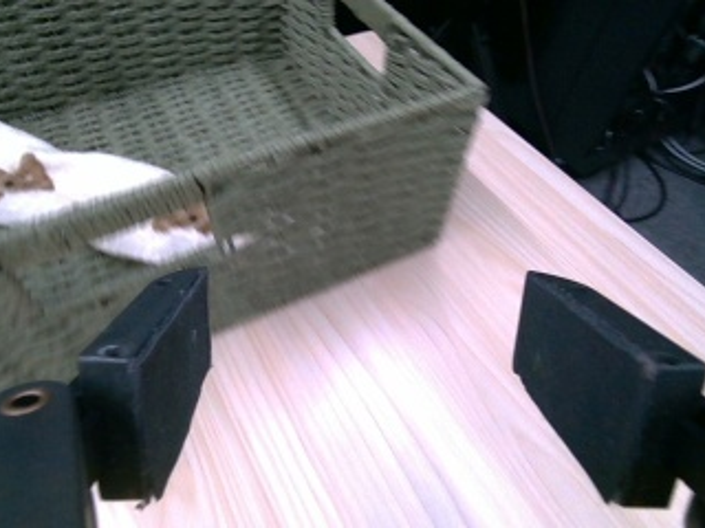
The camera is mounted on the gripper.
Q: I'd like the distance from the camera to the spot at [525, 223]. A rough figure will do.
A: Around 14 in.
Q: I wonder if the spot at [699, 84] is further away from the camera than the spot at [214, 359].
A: Yes.
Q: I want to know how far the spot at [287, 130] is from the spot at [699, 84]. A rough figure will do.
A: Around 58 in.
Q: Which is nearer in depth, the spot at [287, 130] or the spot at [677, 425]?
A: The spot at [677, 425].
